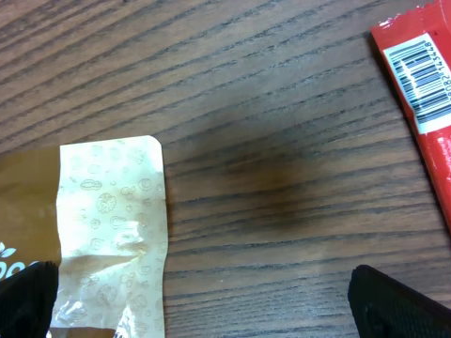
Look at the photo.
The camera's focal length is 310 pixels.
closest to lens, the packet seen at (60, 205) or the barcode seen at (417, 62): the barcode
